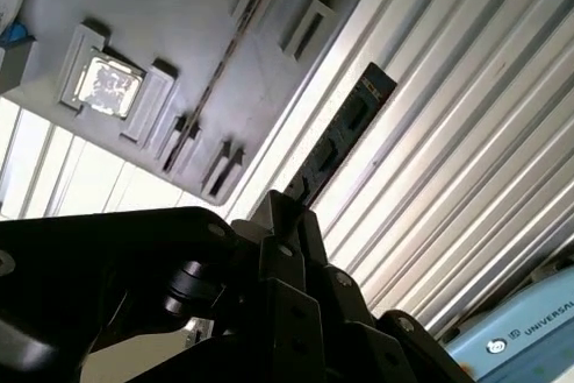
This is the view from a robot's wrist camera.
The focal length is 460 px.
Question: Quick question, how long is the ram?
A: 7.6 inches
B: 1.9 inches
C: 3.8 inches
D: 15.4 inches
Answer: B

Question: Say which is nearer to the lens: the blue teach pendant or the ram.
A: the ram
B: the blue teach pendant
Answer: A

